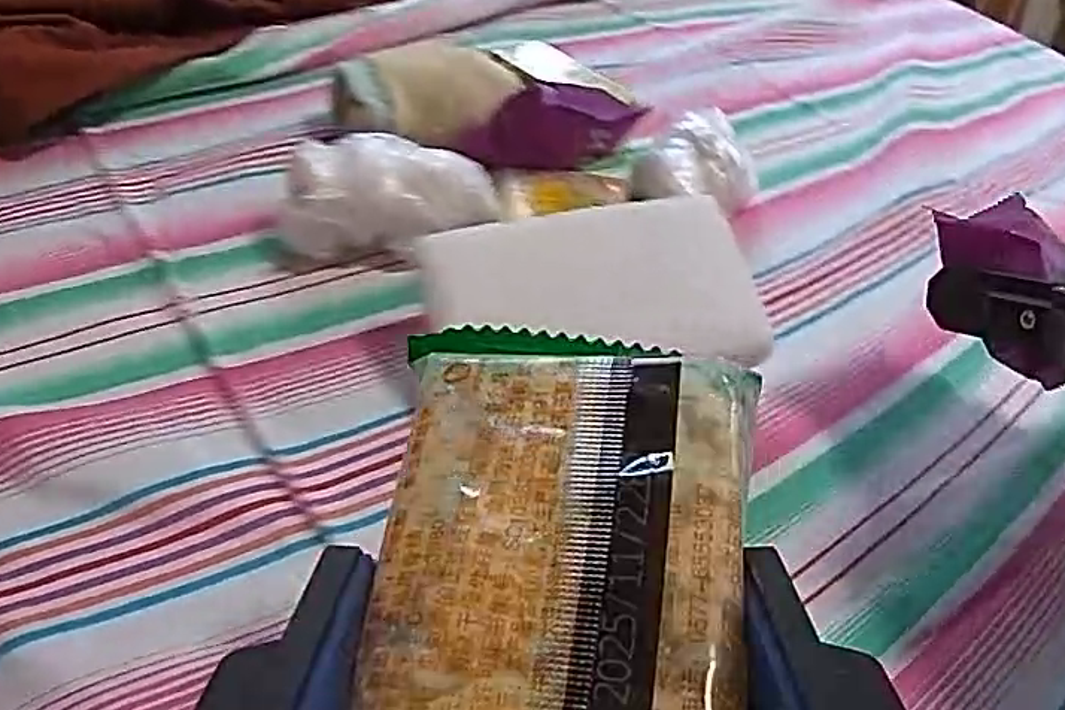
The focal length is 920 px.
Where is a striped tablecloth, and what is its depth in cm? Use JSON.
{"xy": [73, 478], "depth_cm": 21.2}
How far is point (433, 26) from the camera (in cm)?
50.1
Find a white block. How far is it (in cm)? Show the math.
Location: (594, 267)
Endpoints: (415, 248), (755, 284)
Span in the image = sqrt((755 - 415)^2 + (284 - 248)^2) = 342 px
Actual span: about 10.4 cm
Distance = focal length * actual span / span in the image = 920 * 10.4 / 342 = 28.0 cm
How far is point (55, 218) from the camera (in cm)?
31.2
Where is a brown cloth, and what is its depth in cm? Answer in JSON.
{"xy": [73, 17], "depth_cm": 37.7}
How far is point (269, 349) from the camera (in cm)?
26.9
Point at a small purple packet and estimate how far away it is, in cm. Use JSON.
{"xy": [534, 118], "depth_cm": 34.8}
